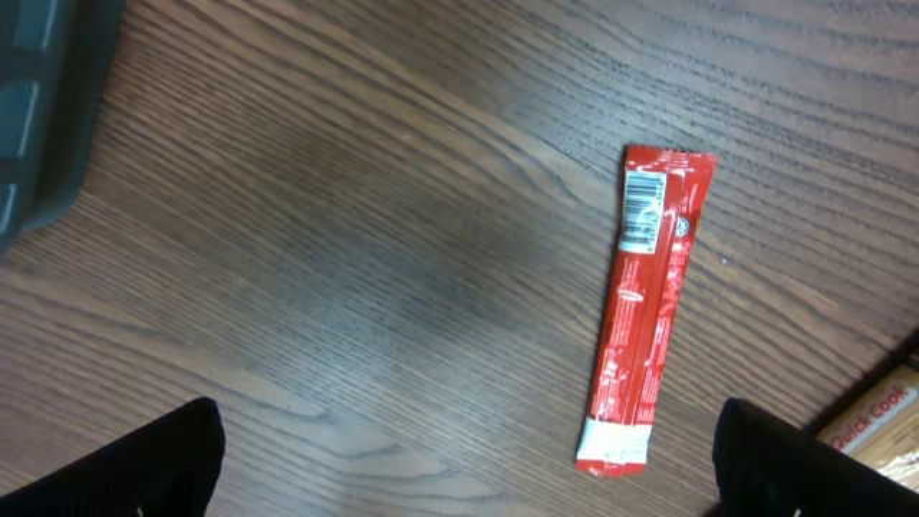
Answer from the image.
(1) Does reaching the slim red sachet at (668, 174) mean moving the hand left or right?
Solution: right
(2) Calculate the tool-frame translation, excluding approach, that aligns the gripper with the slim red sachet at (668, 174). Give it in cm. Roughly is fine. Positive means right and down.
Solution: 8, -2
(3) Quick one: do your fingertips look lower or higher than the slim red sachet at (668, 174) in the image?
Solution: lower
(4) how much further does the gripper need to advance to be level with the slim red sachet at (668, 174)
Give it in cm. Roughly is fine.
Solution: 11
